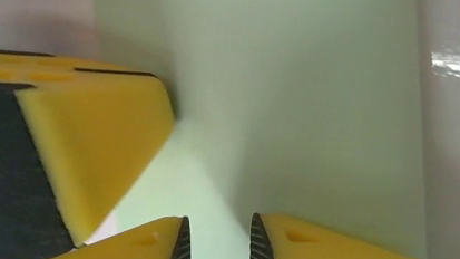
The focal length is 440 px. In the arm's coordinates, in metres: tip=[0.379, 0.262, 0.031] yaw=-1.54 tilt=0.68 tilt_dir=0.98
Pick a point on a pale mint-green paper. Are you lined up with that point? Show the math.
Pale mint-green paper: pixel (265, 0)
Spot straight below the gripper: (257, 213)
Error right in the picture ≈ 0.005 m
Error up in the picture ≈ 0.050 m
Picture right, in the arm's axes = (cos(yaw), sin(yaw)) = (cos(-1.54), sin(-1.54)) = (0.031, -1.000)
Picture up, in the arm's axes = (-sin(yaw), cos(yaw)) = (1.000, 0.031)
Move = error right * picture right + error up * picture up = 0.005 * (0.031, -1.000) + 0.050 * (1.000, 0.031) = (0.050, -0.003) m
New position = tip + move = (0.379, 0.262) + (0.050, -0.003) = (0.429, 0.259) m
Length of the move = sqrt(0.050^2 + (-0.003)^2) = 0.050 m
Lined up (within 0.02 m)? 0.050 >= 0.02, so no
